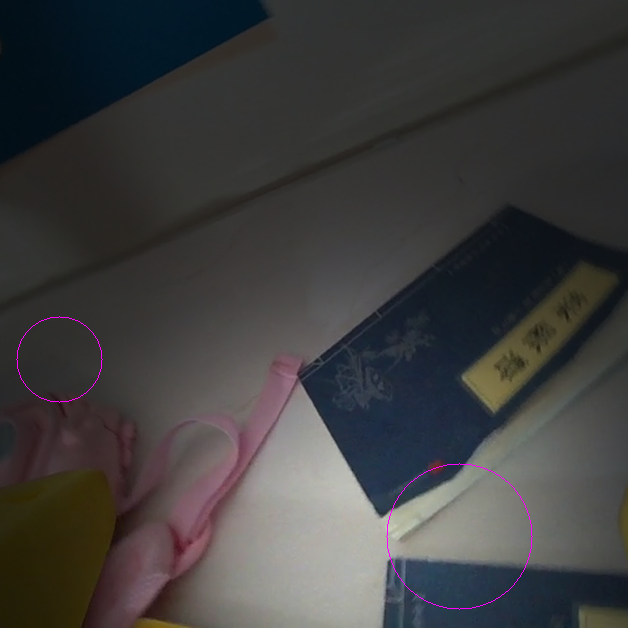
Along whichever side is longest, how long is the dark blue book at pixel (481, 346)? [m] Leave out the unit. 0.184
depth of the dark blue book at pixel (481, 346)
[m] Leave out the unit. 0.289
